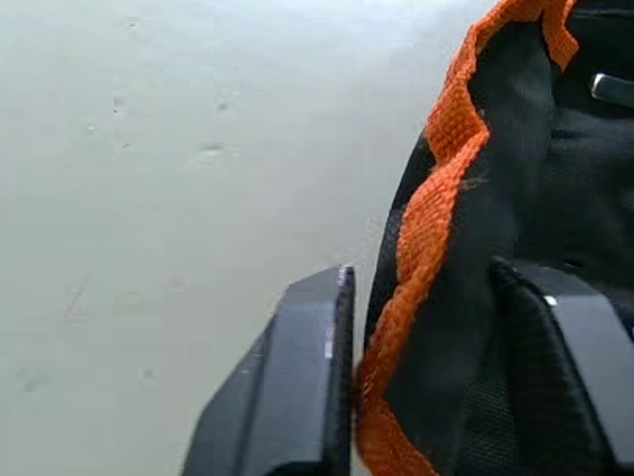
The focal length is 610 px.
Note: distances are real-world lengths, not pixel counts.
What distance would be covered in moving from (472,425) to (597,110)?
0.088 meters

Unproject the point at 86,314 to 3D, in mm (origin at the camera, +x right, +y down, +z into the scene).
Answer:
(-50, 17, 138)

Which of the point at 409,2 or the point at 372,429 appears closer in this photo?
the point at 372,429

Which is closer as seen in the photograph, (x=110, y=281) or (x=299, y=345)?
(x=299, y=345)

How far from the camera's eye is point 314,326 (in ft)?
0.231

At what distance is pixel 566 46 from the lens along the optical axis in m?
0.140

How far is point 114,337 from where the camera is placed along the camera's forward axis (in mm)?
134

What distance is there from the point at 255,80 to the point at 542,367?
0.146 meters

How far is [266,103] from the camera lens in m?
0.185

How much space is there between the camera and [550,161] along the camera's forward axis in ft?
0.434

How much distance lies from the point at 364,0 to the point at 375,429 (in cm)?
17.6

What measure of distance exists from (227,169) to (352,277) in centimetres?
8.7

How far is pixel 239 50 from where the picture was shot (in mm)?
201

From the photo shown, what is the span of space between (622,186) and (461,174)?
0.060 meters

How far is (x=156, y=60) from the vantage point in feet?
0.648

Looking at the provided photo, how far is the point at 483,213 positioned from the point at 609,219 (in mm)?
37

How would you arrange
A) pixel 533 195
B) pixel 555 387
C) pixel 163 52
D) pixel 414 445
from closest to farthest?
pixel 555 387
pixel 414 445
pixel 533 195
pixel 163 52

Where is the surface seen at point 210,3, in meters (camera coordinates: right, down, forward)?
(-0.037, -0.081, 0.216)

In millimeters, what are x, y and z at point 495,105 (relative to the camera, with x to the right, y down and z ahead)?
(34, -25, 116)

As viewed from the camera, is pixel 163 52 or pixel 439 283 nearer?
pixel 439 283

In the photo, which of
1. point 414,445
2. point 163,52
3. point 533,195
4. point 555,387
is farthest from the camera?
point 163,52

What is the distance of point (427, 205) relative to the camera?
0.087 metres

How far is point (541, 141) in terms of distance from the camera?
12.9 cm
